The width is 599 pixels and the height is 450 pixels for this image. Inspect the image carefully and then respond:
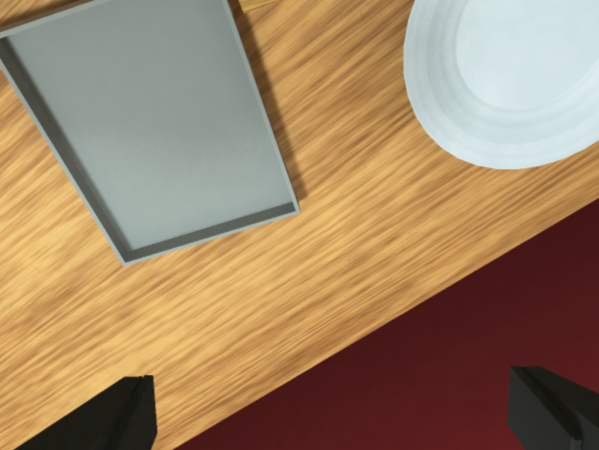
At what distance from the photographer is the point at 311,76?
1.405ft

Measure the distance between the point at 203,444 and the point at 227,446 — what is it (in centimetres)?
5.5

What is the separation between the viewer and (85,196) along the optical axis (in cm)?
44.6

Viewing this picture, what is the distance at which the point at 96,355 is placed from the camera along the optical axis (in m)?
0.568

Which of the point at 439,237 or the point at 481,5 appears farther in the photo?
the point at 439,237

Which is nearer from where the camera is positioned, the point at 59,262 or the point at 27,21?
the point at 27,21

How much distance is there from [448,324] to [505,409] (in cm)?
14.5

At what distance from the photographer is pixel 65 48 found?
0.394m

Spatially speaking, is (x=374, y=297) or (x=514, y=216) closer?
(x=514, y=216)

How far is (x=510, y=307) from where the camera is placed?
0.703 m

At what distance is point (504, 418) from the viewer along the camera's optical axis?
0.615 meters

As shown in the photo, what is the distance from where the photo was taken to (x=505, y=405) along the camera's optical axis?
625 mm

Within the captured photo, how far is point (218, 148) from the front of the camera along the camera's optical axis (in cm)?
45.0

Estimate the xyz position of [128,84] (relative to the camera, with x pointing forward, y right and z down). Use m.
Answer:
(0.413, -0.126, -0.103)

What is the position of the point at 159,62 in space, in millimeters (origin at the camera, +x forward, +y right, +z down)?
(407, -101, -118)

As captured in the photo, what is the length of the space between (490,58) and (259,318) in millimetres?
318

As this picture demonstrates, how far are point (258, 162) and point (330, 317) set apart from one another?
0.195 meters
